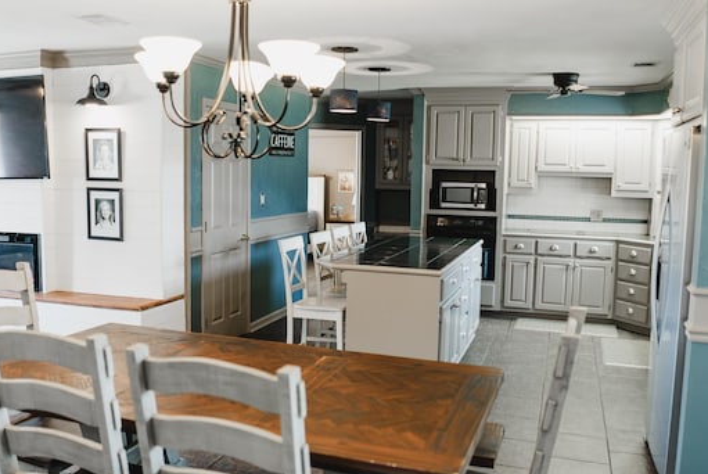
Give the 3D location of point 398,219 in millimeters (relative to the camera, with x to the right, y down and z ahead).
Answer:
(677, -265, 10462)

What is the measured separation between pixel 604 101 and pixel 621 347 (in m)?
2.55

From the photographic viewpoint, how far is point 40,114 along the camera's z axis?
5.05 m

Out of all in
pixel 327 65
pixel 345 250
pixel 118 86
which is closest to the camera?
pixel 327 65

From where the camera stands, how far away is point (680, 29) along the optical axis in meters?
3.64

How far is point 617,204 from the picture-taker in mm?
7417

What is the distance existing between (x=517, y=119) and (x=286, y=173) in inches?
101

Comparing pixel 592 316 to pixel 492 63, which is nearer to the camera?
pixel 492 63

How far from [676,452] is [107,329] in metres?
2.68

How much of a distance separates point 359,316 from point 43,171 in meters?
2.65

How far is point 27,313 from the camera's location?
300 cm

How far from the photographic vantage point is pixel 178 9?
12.2ft

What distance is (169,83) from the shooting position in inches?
103

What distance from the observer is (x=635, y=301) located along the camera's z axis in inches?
263

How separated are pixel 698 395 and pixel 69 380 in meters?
2.61

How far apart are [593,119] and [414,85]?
190cm

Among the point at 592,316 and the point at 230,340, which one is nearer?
the point at 230,340

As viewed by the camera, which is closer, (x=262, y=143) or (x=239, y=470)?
(x=239, y=470)

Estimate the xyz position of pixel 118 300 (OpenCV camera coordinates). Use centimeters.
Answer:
(-175, 47, 496)

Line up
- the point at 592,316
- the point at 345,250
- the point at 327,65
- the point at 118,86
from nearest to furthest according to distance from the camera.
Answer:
the point at 327,65, the point at 118,86, the point at 345,250, the point at 592,316

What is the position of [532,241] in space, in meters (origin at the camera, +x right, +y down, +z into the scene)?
(1.86, 0.05, 7.17)

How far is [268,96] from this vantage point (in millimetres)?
6308

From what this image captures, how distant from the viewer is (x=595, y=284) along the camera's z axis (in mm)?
7025
